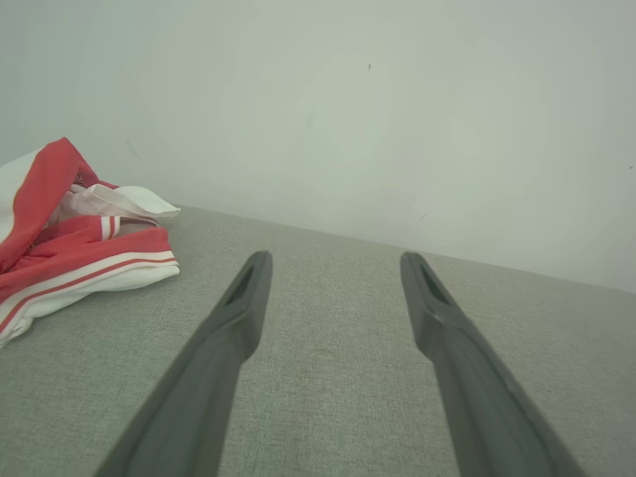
> Between the spot at pixel (234, 297) and the spot at pixel (12, 216), which is nearer the lens?
A) the spot at pixel (12, 216)
B) the spot at pixel (234, 297)
B
> 500 mm: is the spot at pixel (362, 230) farther than that from the camera?
A) Yes
B) No
A
> I'm wondering how far the spot at pixel (93, 273) is from the spot at pixel (118, 411).
A) 114 mm
B) 223 mm
A
> How much distance separates the camera from the spot at pixel (118, 411)?
A) 201 mm
B) 111 mm
A
> Of the spot at pixel (592, 174) and the spot at pixel (93, 273), which one is farther from the camera?
A) the spot at pixel (592, 174)
B) the spot at pixel (93, 273)
A
> How far off is the spot at pixel (592, 174) from the spot at pixel (234, 297)?
A) 806 mm
B) 1310 mm
C) 2131 mm
D) 496 mm
A
